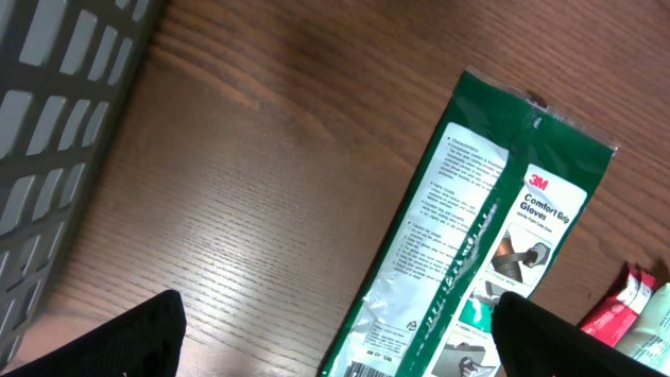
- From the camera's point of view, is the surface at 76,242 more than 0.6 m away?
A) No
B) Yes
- A
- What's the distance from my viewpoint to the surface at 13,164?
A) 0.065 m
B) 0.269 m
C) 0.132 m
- C
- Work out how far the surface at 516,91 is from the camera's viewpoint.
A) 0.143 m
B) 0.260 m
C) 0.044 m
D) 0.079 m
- B
